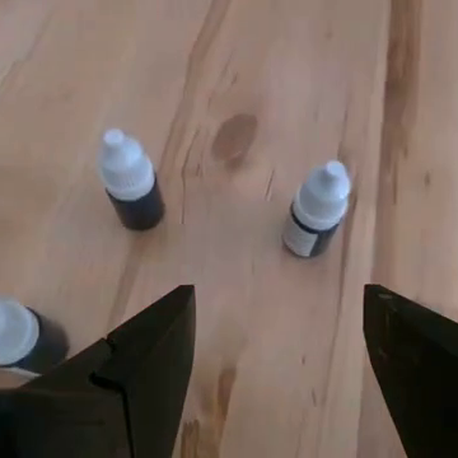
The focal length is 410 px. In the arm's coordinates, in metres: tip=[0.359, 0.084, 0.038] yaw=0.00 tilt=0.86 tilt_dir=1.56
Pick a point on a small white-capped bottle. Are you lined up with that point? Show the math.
Small white-capped bottle: pixel (318, 209)
Spot straight below the gripper: (272, 346)
Error right in the image ≈ 0.014 m
Error up in the image ≈ 0.036 m
Image right, in the arm's axes = (cos(yaw), sin(yaw)) = (cos(0.00), sin(0.00)) = (1.000, 0.000)
Image up, in the arm's axes = (-sin(yaw), cos(yaw)) = (0.000, 1.000)
Move = error right · image right + error up · image up = 0.014 · (1.000, 0.000) + 0.036 · (0.000, 1.000) = (0.014, 0.036) m
New position = tip + move = (0.359, 0.084) + (0.014, 0.036) = (0.373, 0.120) m
Length of the move = √(0.014² + 0.036²) = 0.039 m
Lined up (within 0.02 m)? 0.039 ≥ 0.02, so no
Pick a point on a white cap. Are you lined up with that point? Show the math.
White cap: pixel (124, 163)
Spot straight below the gripper: (272, 346)
Error right in the image ≈ -0.049 m
Error up in the image ≈ 0.046 m
Image right, in the arm's axes = (cos(yaw), sin(yaw)) = (cos(0.00), sin(0.00)) = (1.000, 0.000)
Image up, in the arm's axes = (-sin(yaw), cos(yaw)) = (0.000, 1.000)
Move = error right · image right + error up · image up = -0.049 · (1.000, 0.000) + 0.046 · (0.000, 1.000) = (-0.049, 0.046) m
New position = tip + move = (0.359, 0.084) + (-0.049, 0.046) = (0.310, 0.130) m
Length of the move = √((-0.049)² + 0.046²) = 0.067 m
Lined up (within 0.02 m)? 0.067 ≥ 0.02, so no
